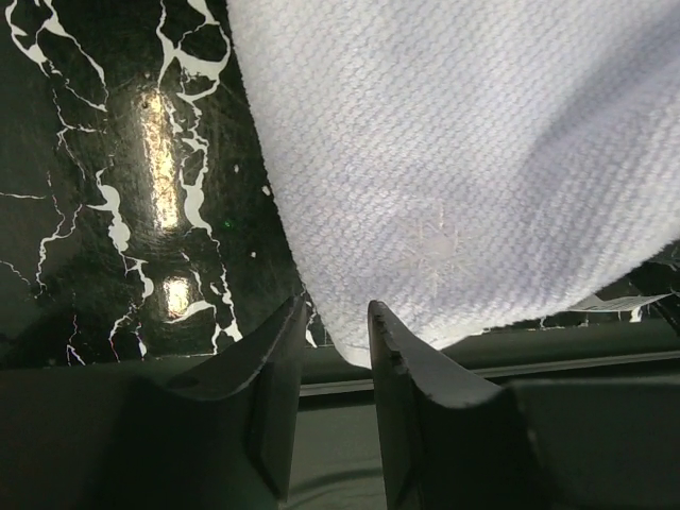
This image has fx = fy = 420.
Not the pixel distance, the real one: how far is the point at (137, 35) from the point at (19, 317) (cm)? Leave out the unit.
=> 13.0
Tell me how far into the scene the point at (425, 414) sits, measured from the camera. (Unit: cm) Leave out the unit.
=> 6.6
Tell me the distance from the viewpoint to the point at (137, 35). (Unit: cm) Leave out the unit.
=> 15.0
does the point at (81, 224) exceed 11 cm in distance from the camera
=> Yes.
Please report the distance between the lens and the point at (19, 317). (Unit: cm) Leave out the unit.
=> 18.1
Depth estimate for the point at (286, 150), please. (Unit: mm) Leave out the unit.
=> 161
